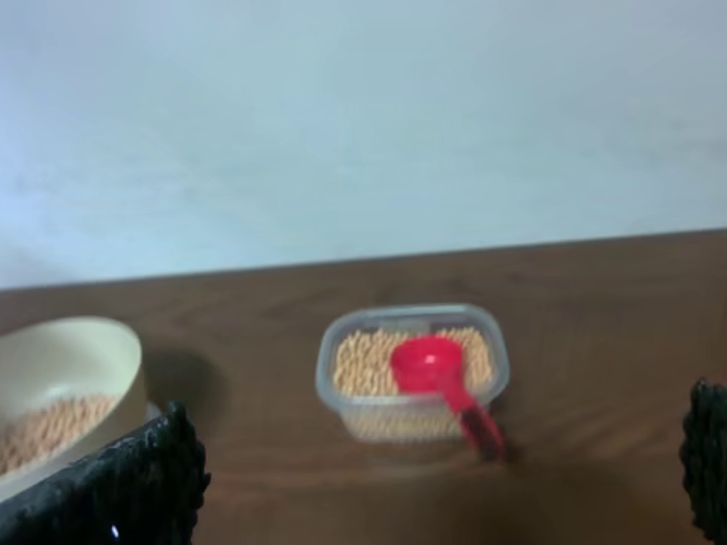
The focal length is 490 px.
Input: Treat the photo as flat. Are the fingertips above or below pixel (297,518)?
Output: above
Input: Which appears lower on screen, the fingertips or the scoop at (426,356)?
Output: the fingertips
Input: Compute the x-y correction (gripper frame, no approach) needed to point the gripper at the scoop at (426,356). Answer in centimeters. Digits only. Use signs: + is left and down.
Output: 0.5, 18.0
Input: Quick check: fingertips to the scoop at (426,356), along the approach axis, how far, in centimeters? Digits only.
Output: 29.4
